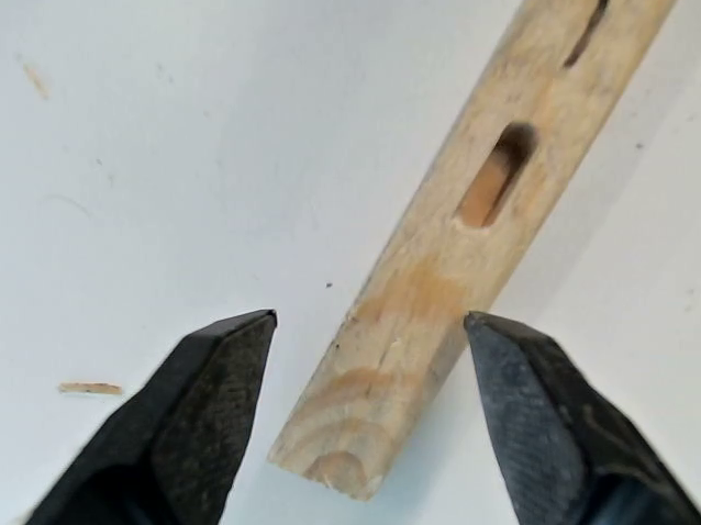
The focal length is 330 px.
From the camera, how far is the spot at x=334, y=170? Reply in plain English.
I'd say 11.8 cm.
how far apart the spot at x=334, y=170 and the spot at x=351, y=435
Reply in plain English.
Just about 8.6 cm.
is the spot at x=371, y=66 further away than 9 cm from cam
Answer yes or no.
Yes
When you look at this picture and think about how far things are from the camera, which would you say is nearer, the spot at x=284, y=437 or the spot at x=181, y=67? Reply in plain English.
I'd say the spot at x=284, y=437.
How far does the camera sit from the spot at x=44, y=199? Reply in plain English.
It's about 13.4 cm away.
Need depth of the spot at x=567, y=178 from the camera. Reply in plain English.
Looks like 9.4 cm.
